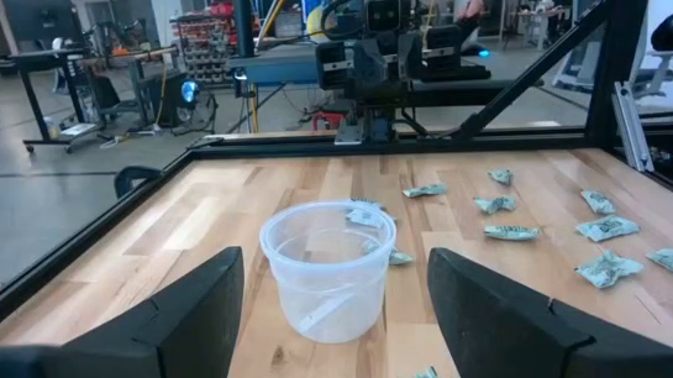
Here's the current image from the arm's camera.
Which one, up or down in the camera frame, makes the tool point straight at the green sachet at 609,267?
Down.
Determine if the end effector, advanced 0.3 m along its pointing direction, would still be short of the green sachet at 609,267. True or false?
False.
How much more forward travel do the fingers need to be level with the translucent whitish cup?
0.152 m.
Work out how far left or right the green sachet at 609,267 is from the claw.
0.224 m right.
